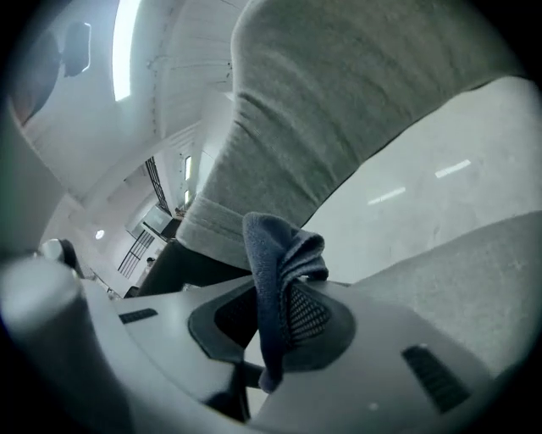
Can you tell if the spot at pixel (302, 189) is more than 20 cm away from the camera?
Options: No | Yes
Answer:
No
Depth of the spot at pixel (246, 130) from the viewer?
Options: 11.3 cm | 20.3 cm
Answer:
11.3 cm
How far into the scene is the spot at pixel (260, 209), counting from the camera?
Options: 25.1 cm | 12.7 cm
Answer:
12.7 cm
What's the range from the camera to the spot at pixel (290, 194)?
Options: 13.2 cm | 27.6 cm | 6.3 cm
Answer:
13.2 cm
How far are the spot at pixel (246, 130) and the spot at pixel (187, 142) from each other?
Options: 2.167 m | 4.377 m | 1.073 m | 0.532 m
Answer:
4.377 m
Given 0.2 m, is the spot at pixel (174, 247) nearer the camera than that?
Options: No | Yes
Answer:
Yes
